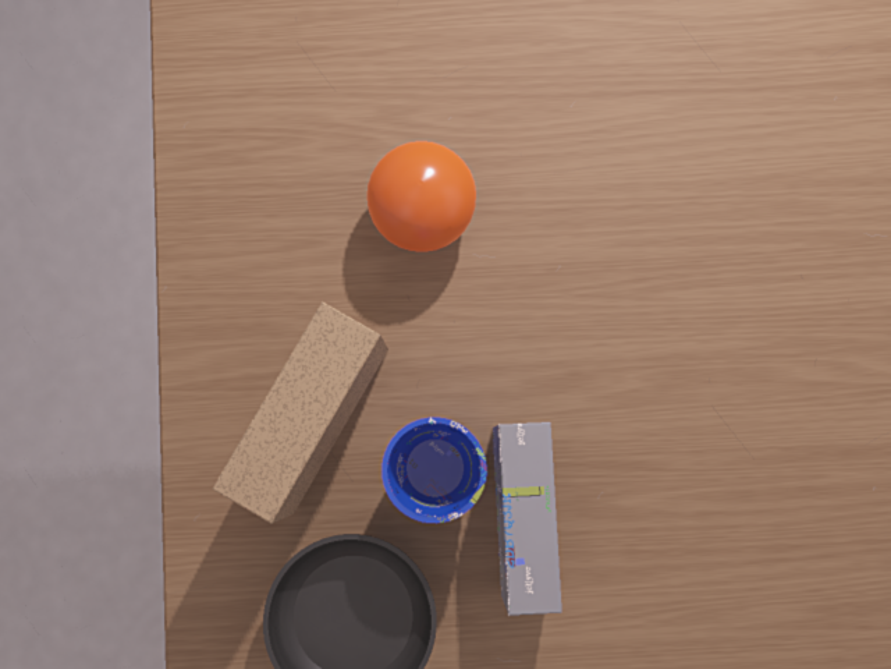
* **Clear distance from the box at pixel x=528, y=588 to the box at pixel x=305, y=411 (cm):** 8.1
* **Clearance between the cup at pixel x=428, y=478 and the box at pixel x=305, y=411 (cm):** 3.3
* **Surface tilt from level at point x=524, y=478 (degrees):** 0
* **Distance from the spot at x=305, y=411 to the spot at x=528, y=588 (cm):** 15.5
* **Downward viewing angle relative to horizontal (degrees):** 84
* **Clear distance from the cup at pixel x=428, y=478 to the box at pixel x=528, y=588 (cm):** 0.8
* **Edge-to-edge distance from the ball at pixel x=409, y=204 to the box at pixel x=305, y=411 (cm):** 5.6
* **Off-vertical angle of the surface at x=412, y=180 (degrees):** 82
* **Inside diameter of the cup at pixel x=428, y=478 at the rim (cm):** 5.3
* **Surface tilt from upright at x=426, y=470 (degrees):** 90
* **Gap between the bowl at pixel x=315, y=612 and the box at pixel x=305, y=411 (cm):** 2.1
